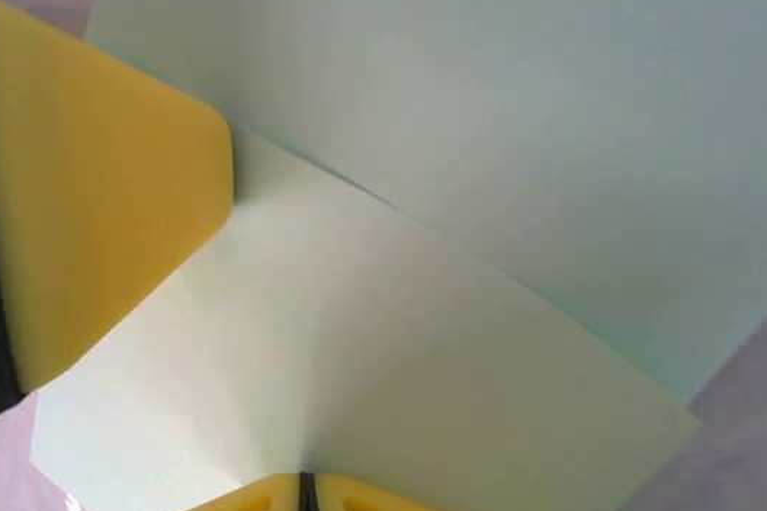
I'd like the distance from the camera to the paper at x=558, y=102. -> about 6.1cm
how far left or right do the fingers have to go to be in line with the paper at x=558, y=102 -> right 2.6cm
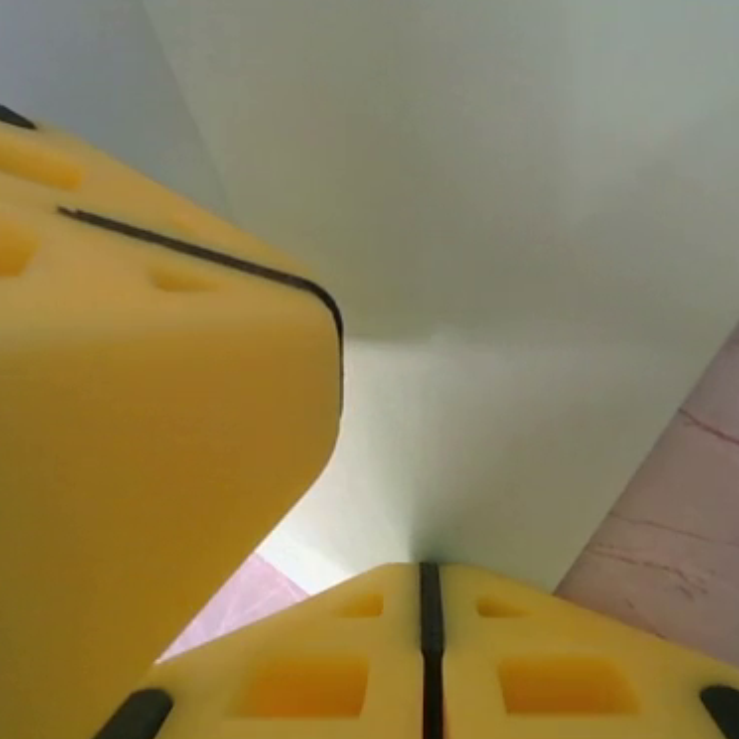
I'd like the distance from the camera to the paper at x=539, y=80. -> about 6.4cm
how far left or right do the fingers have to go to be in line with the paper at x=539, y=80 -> right 0.8cm
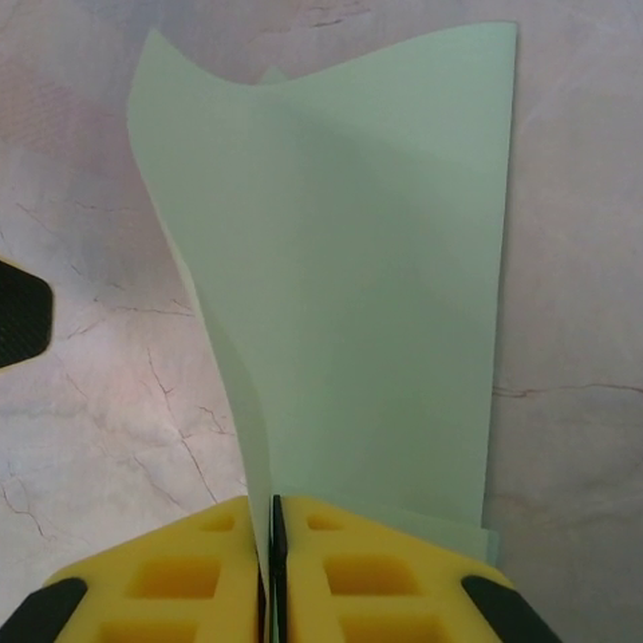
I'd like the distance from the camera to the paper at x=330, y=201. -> about 12.5cm
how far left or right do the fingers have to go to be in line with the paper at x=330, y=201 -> right 1.4cm
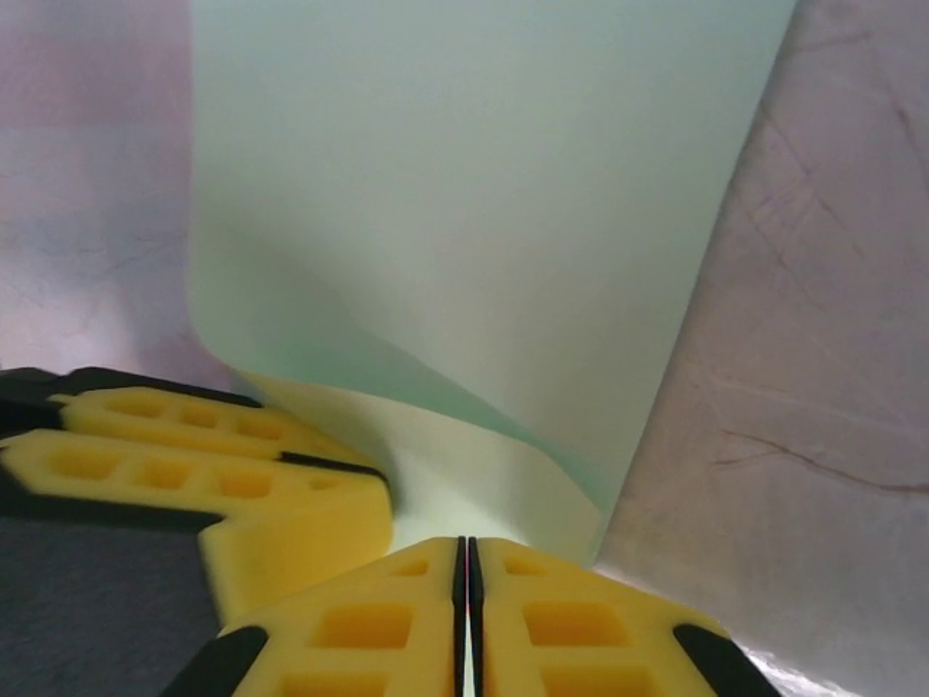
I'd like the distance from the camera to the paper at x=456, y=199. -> about 8.6cm
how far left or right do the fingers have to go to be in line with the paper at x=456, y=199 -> left 0.2cm
